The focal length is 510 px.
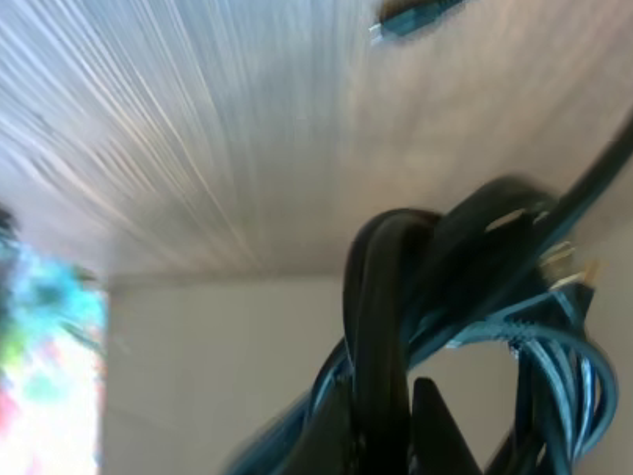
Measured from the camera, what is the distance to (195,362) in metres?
0.908

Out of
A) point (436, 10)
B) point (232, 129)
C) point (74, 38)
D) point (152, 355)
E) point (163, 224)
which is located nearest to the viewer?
point (436, 10)

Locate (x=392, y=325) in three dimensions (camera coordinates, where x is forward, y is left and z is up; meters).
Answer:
(0.093, -0.014, -0.016)

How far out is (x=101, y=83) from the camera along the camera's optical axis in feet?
1.052

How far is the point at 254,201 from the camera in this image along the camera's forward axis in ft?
1.732

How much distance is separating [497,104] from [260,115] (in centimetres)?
16.3

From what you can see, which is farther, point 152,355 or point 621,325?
point 152,355

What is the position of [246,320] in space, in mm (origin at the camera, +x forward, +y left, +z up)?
(919, 119, -145)

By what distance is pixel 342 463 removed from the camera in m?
0.066

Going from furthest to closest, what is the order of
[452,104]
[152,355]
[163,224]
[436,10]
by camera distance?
[152,355]
[163,224]
[452,104]
[436,10]

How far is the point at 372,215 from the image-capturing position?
0.578 m

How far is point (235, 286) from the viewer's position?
3.057ft

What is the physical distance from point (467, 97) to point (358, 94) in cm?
7.4

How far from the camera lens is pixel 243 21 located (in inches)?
10.27

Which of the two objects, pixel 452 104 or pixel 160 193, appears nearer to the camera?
pixel 452 104

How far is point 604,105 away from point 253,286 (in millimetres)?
698

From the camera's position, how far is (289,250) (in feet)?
2.387

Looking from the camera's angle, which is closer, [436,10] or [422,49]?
[436,10]

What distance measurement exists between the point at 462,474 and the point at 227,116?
0.327 metres

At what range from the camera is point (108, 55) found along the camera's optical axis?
0.959 feet

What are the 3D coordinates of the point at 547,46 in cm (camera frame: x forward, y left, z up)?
(27.3, -13.2, 11.0)

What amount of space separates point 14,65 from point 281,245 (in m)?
0.426

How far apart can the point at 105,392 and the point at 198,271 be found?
0.264 metres
